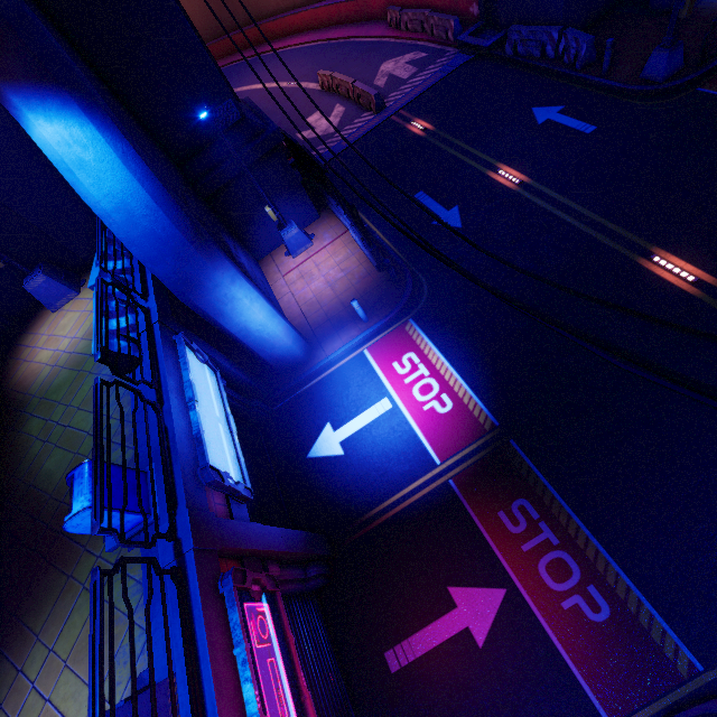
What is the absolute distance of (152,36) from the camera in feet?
33.4

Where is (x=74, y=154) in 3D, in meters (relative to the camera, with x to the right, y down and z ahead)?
(-5.71, -4.11, 7.21)

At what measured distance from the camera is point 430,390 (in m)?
10.1

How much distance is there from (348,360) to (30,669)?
29.9ft

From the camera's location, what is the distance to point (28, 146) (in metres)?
10.3

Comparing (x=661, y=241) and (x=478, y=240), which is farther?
(x=478, y=240)

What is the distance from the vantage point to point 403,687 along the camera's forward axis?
7.28 metres

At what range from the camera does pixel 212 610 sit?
475 cm

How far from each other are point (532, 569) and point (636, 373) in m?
7.33

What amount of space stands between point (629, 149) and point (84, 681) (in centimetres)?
1806

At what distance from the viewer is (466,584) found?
303 inches

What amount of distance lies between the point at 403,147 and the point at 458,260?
771 centimetres

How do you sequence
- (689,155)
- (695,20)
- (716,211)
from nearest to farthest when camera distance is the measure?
(716,211), (689,155), (695,20)

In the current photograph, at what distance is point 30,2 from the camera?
336 inches

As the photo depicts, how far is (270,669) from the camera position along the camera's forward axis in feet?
15.6

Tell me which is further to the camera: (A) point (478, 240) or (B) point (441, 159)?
(B) point (441, 159)

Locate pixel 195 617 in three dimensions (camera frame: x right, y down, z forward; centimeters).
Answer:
(-209, 332, 459)

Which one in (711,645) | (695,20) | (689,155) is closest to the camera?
(711,645)

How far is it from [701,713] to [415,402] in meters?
7.30

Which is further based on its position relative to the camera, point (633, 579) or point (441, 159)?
point (441, 159)

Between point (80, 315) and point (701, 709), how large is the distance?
52.3ft

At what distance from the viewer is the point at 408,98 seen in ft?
58.9

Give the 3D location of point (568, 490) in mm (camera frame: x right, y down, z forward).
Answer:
(4573, 2866, 7805)
